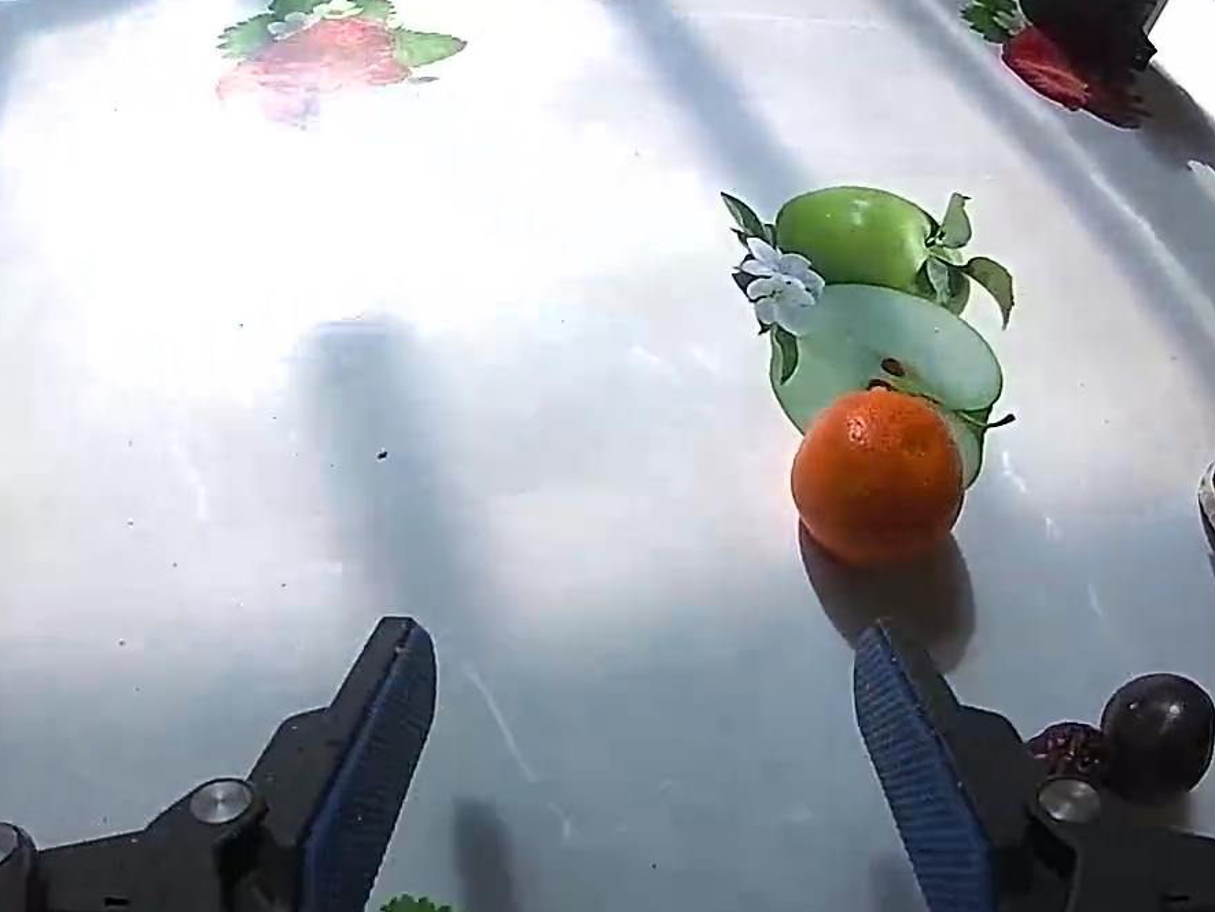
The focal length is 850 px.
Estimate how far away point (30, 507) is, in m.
0.14
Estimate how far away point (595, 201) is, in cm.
19.9
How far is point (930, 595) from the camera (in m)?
0.16
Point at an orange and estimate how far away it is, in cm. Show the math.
Pixel: (873, 467)
Opposite edges: (859, 391), (893, 562)
Size in pixels = √((893 - 859)² + (562 - 391)²) = 174 px
True size ≈ 3.2 cm
Distance = focal length × true size / size in pixels = 850 × 3.2 / 174 = 15.6 cm
